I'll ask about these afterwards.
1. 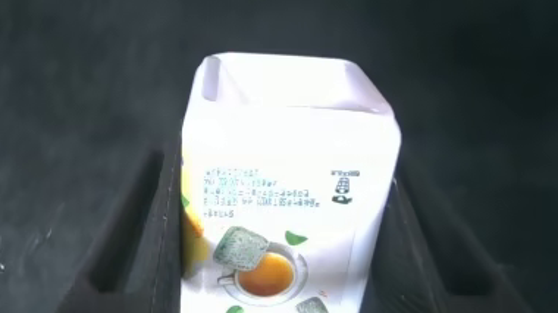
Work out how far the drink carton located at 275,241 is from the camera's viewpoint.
4.4 inches
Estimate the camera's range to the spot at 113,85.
4.6 inches
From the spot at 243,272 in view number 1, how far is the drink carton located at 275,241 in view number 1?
0.5 inches
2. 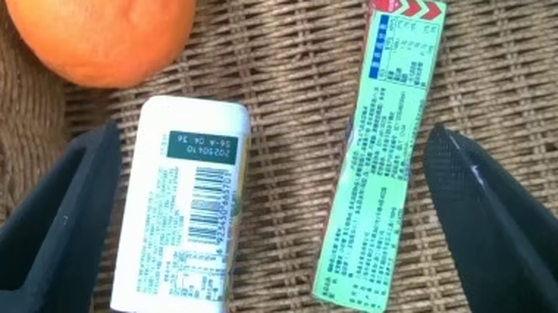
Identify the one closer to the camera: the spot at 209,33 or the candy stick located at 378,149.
the candy stick located at 378,149
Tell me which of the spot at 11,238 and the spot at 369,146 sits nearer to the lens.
the spot at 11,238
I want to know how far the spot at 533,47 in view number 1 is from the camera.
4.9 inches
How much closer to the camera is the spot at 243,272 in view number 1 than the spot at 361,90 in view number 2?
3.1 inches
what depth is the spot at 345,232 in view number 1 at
4.4 inches
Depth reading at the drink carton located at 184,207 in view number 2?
6.6 inches
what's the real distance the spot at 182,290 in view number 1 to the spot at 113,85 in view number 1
2.1 inches
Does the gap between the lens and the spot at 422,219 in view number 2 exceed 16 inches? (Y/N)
N
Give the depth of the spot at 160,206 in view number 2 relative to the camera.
6.6 inches
